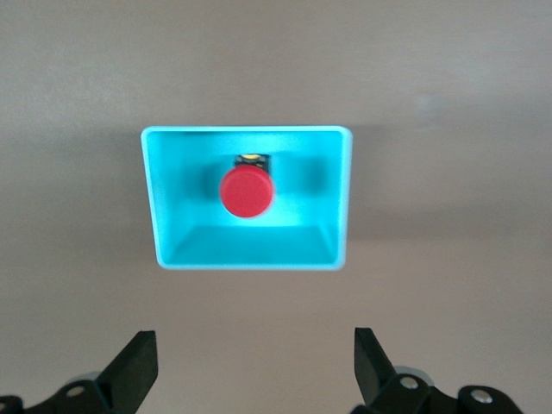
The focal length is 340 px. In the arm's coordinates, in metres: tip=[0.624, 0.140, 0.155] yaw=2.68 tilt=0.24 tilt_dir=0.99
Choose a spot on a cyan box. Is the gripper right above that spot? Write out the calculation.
Cyan box: pixel (299, 233)
Going straight down, the gripper lands at: (272, 223)
Error right in the image ≈ 0.025 m
Error up in the image ≈ -0.007 m
Image right, in the arm's axes = (cos(yaw), sin(yaw)) = (cos(2.68), sin(2.68)) = (-0.895, 0.445)
Image up, in the arm's axes = (-sin(yaw), cos(yaw)) = (-0.445, -0.895)
Move = error right × image right + error up × image up = 0.025 × (-0.895, 0.445) + (-0.007) × (-0.445, -0.895) = (-0.019, 0.017) m
New position = tip + move = (0.624, 0.140) + (-0.019, 0.017) = (0.605, 0.157) m
Length of the move = √((-0.019)² + 0.017²) = 0.025 m
Lined up (within 0.02 m)? 0.025 ≥ 0.02, so no
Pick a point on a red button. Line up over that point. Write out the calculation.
Red button: pixel (246, 187)
Going straight down, the gripper lands at: (272, 223)
Error right in the image ≈ -0.013 m
Error up in the image ≈ 0.055 m
Image right, in the arm's axes = (cos(yaw), sin(yaw)) = (cos(2.68), sin(2.68)) = (-0.895, 0.445)
Image up, in the arm's axes = (-sin(yaw), cos(yaw)) = (-0.445, -0.895)
Move = error right × image right + error up × image up = -0.013 × (-0.895, 0.445) + 0.055 × (-0.445, -0.895) = (-0.013, -0.055) m
New position = tip + move = (0.624, 0.140) + (-0.013, -0.055) = (0.611, 0.085) m
Length of the move = √((-0.013)² + (-0.055)²) = 0.057 m
Already lined up (within 0.02 m)? 0.057 ≥ 0.02, so no
